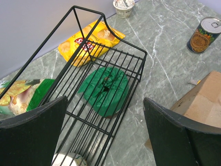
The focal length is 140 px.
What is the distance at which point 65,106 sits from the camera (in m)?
0.144

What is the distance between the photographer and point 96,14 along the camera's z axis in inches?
23.59

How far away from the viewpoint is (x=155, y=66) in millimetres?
511

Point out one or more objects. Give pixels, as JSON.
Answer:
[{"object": "wire basket", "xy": [114, 52]}]

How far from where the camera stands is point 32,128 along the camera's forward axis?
0.275 feet

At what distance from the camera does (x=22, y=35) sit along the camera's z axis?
18.59 inches

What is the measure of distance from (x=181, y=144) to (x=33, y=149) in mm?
88

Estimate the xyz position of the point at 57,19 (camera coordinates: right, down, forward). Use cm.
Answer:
(-20.1, -24.4, 50.8)

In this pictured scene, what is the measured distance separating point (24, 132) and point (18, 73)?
0.216 meters

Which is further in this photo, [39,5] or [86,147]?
[39,5]

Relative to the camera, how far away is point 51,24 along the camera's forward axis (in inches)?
20.04

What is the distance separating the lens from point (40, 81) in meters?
0.457

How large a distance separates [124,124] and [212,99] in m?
0.262

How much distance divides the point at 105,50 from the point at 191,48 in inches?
13.01

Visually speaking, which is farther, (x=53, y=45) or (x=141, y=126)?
(x=53, y=45)

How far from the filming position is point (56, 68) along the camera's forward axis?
1.769 ft

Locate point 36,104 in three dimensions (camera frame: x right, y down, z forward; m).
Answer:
(-0.223, 0.064, 0.409)

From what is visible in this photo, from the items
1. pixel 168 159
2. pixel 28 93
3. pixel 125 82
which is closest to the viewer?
pixel 168 159
